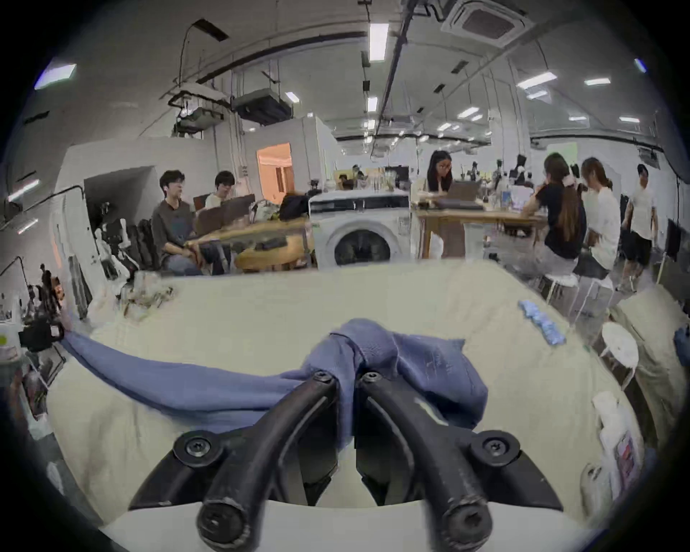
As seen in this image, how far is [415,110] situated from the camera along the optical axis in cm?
555.5

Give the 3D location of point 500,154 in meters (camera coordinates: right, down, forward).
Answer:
(4.322, -3.375, 3.908)

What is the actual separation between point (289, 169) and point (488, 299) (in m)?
6.18

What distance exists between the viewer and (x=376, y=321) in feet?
1.71

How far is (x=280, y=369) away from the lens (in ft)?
1.31

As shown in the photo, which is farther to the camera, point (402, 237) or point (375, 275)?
point (402, 237)

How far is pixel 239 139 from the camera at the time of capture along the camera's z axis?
462.6cm

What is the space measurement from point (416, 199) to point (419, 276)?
0.67 metres

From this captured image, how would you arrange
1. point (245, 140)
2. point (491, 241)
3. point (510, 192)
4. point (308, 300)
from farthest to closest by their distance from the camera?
point (245, 140)
point (491, 241)
point (510, 192)
point (308, 300)

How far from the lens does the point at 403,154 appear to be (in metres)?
6.47

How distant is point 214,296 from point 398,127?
8.01m

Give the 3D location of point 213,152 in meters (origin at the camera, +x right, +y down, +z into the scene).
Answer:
(-3.825, -3.612, 4.424)

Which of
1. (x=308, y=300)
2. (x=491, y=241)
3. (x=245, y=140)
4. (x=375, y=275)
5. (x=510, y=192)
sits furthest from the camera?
(x=245, y=140)

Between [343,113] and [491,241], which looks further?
[343,113]

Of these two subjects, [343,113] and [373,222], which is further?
[343,113]

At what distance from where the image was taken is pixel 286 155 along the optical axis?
5.16m

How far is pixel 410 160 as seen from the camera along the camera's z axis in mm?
6549

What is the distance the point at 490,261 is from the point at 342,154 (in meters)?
7.21

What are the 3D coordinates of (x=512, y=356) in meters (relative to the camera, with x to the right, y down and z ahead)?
(0.376, 0.180, 0.334)

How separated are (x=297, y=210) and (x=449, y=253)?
1.33m

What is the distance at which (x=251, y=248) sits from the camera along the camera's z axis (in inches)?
74.23

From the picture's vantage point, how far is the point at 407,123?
5.90m

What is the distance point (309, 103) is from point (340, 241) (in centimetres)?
693.1
